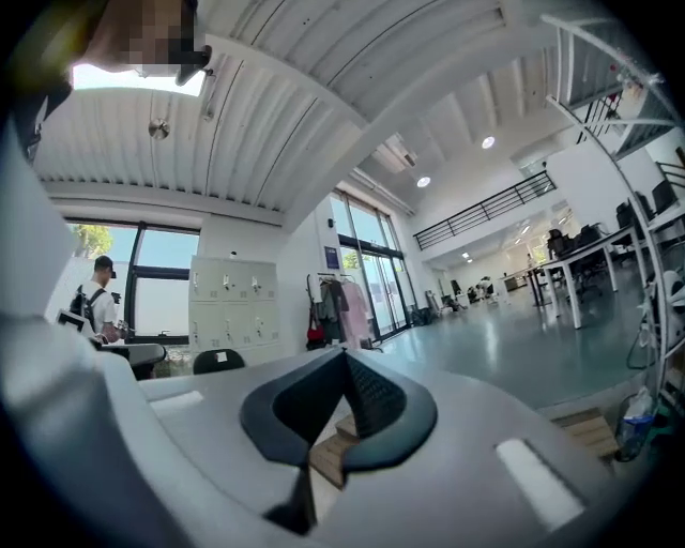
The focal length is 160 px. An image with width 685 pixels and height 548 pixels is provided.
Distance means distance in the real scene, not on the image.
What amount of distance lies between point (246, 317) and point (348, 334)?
1.45m

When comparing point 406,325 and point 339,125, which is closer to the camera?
point 339,125

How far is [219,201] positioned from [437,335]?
4.78 m

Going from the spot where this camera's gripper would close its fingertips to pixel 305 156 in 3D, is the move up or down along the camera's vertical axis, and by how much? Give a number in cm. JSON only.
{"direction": "up", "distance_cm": 136.1}

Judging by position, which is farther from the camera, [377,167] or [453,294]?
[453,294]

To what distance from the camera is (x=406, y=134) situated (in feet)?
14.10

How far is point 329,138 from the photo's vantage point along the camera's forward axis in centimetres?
147.4

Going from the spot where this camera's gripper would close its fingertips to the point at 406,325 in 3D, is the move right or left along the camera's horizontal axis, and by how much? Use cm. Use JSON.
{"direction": "right", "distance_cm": 188.6}

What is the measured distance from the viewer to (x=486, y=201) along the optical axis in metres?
4.79

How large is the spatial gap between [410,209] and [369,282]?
181.65 inches

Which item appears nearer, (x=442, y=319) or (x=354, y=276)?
(x=354, y=276)

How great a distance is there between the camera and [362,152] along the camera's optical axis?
1463 mm

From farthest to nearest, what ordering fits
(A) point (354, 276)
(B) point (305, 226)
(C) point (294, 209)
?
(A) point (354, 276) → (B) point (305, 226) → (C) point (294, 209)

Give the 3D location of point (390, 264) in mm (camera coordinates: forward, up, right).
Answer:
(5376, 115, 1493)

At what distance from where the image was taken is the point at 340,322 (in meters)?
2.31

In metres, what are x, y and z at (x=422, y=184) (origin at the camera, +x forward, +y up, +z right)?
(5.850, 3.437, 3.120)

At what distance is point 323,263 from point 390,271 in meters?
2.94

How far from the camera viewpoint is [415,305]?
5.60m

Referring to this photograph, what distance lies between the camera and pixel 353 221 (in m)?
4.76

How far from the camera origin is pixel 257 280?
5.264ft

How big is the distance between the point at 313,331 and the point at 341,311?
522 millimetres

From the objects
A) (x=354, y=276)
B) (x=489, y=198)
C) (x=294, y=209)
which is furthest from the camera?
(x=489, y=198)

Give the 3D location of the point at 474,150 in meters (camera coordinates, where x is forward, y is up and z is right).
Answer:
(4.719, 4.893, 5.324)

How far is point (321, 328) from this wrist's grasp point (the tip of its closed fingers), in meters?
2.11

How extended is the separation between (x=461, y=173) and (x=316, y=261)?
6.96 metres

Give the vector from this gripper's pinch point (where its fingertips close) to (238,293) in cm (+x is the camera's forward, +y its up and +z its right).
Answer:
(131.3, -20.1, -106.4)

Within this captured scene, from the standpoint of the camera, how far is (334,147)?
1.54m
